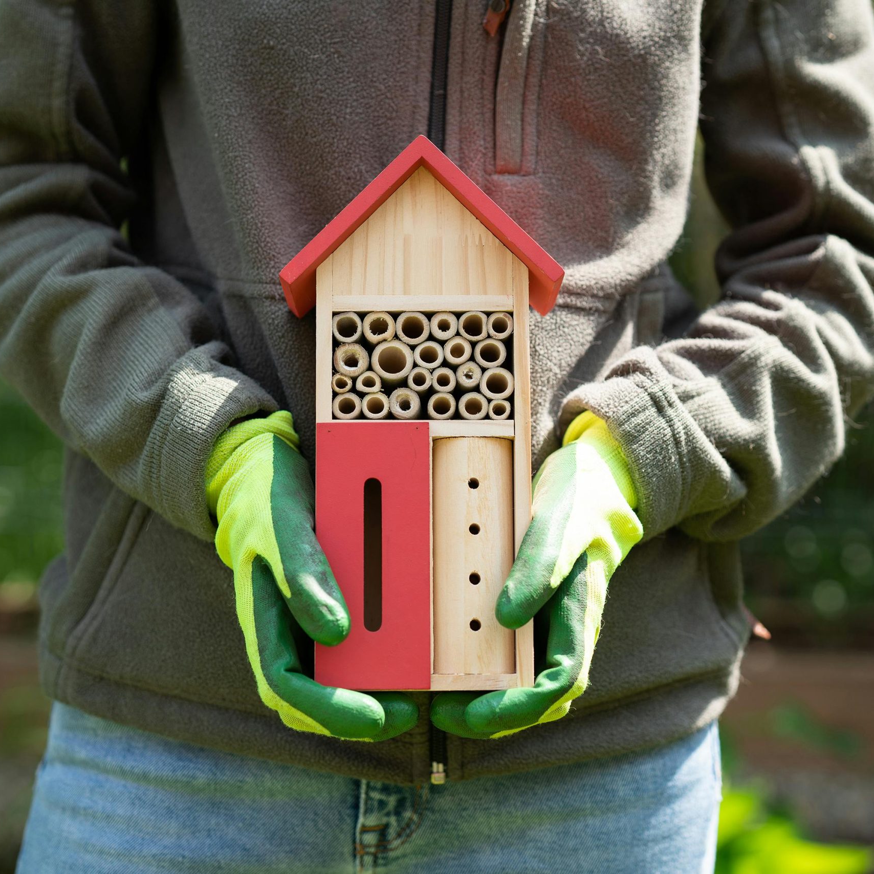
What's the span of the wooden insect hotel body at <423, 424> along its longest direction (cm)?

27.3 cm

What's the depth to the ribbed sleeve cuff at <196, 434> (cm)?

86.2 cm

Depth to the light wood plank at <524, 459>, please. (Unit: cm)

85.4 cm

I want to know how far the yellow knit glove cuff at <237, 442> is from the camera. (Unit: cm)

86.9 cm

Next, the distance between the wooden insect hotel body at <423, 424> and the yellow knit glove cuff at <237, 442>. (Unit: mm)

95 mm

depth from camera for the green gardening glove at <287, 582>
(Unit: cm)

82.0 cm

